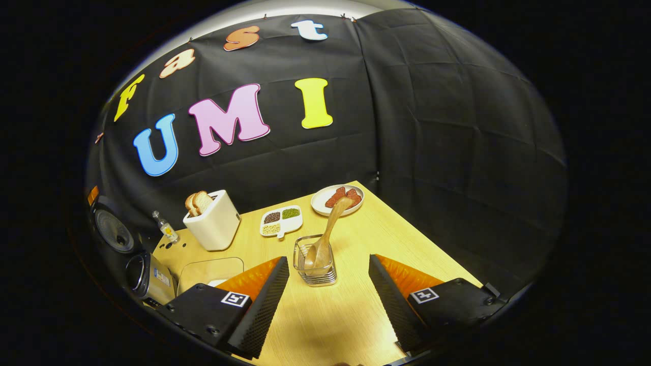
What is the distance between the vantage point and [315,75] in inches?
25.30

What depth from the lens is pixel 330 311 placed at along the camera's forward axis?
0.750 feet

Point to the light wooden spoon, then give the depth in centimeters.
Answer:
[325, 238], 28.9 centimeters

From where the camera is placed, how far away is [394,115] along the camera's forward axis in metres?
0.763

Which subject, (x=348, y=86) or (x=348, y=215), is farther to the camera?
(x=348, y=86)

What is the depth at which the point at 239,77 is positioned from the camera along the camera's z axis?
19.86 inches

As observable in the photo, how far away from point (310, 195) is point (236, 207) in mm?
390

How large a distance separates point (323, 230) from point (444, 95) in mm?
849

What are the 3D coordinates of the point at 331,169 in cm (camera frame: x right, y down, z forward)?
(2.9, -11.1, 87.9)

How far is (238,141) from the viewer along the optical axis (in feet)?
2.082

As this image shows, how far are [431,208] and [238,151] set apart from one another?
3.460 feet

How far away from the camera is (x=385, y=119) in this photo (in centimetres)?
80.5

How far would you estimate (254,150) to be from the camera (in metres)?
0.681

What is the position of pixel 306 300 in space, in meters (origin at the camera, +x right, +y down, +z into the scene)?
(-0.041, 0.267, 0.261)

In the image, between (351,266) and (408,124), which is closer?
(351,266)

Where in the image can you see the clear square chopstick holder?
[315,264]

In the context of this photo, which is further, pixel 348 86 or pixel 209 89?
pixel 348 86

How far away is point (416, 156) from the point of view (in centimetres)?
76.7

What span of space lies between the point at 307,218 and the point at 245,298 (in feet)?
1.648
